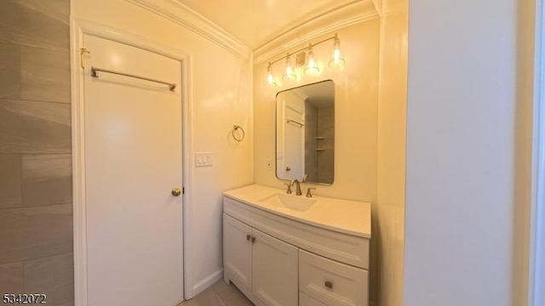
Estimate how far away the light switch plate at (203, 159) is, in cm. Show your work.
Edges: (195, 159), (213, 159)
Real span ≈ 16.7 cm
Apparent span = 213 - 195 = 18 px
Focal length ≈ 190 px
Depth = focal length * real span / apparent span = 190 * 16.7 / 18 = 176.3 cm
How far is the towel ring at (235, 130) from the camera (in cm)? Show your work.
Edges: (238, 125), (238, 141)
Real span ≈ 18.1 cm
Apparent span = 141 - 125 = 16 px
Depth = focal length * real span / apparent span = 190 * 18.1 / 16 = 214.9 cm
